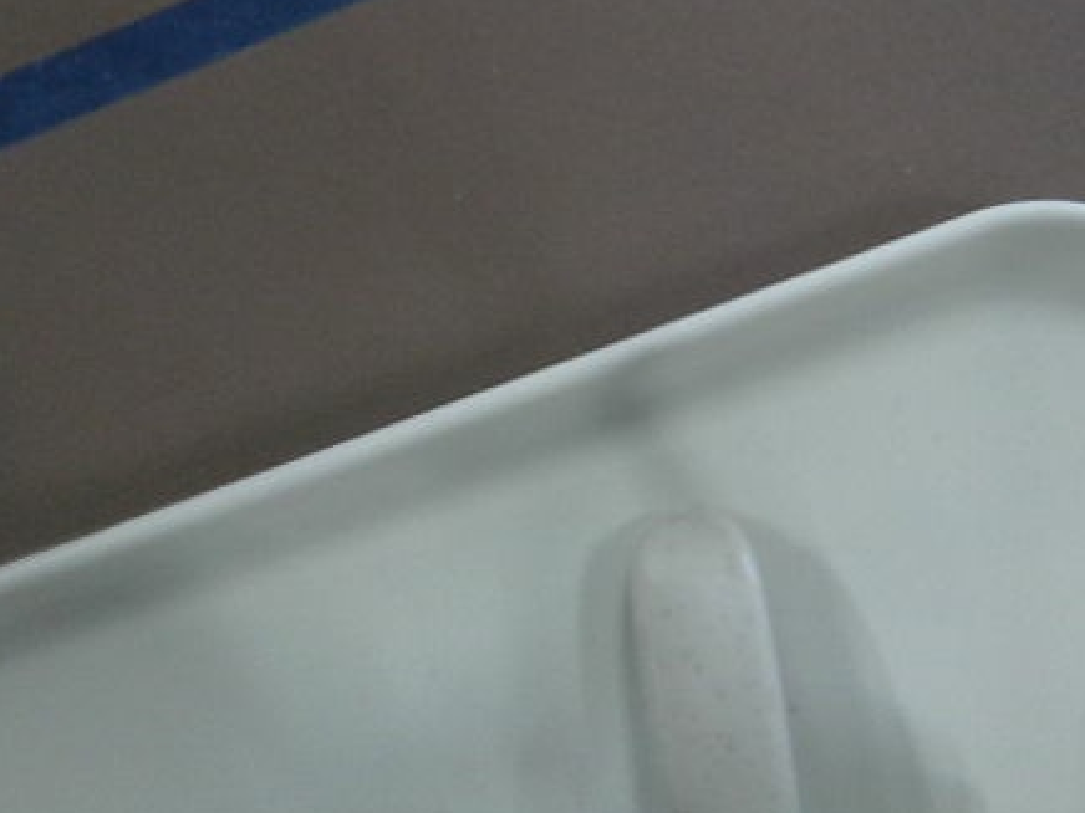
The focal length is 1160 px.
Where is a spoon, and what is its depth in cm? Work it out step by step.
Pixel: (705, 722)
Edge pixels: (631, 707), (781, 687)
Apparent span = sqrt((781 - 631)**2 + (707 - 687)**2) = 151 px
Actual span ~ 2.1 cm
Distance from the camera = focal length * actual span / apparent span = 1160 * 2.1 / 151 = 16.1 cm
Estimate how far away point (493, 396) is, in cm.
15.4
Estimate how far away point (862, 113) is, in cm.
17.1
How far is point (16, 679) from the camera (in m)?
0.154
